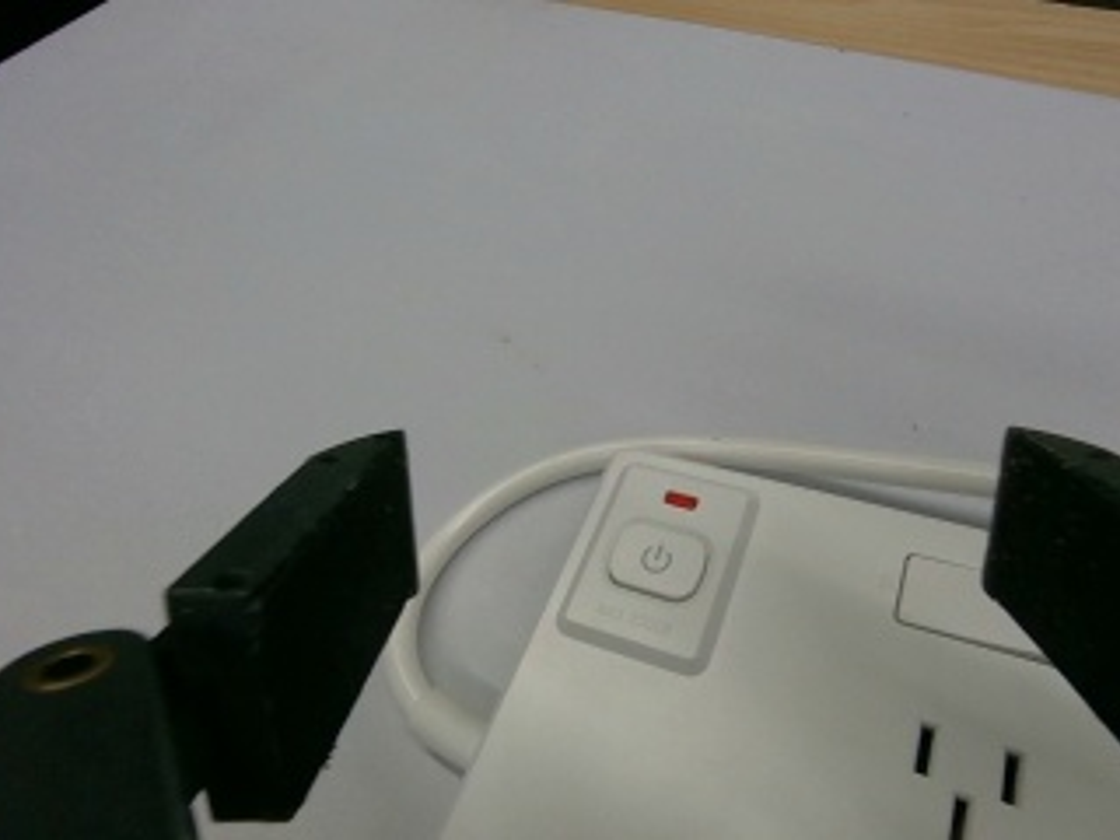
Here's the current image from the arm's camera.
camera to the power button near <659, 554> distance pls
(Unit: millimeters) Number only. 146
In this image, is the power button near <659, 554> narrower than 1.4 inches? yes
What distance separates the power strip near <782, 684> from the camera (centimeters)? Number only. 13.0
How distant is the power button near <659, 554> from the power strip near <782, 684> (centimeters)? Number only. 3.2
